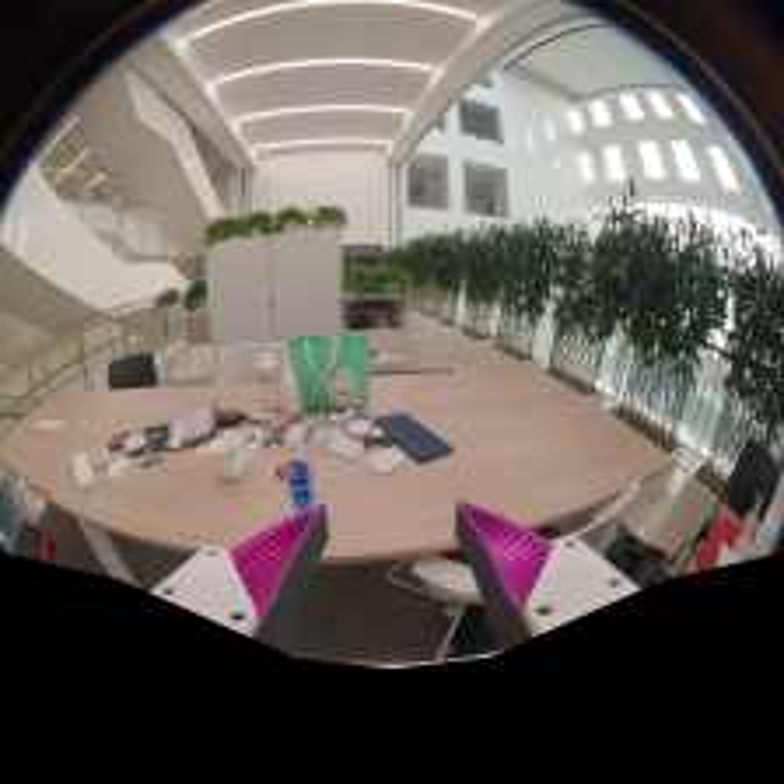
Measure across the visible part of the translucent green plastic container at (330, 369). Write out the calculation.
True size ≈ 26.8 cm
Opposite edges: (295, 371), (369, 371)
Apparent size = 369 − 295 = 74 px
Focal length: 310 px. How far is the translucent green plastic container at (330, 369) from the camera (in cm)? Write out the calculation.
Depth = focal length × true size / apparent size = 310 × 26.8 / 74 = 112.3 cm
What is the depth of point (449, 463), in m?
0.80
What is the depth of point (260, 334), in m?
3.09
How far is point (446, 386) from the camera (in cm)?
135.5
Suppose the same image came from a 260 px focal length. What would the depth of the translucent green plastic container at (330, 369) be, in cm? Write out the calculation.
Depth = focal length × true size / apparent size = 260 × 26.8 / 74 = 94.2 cm
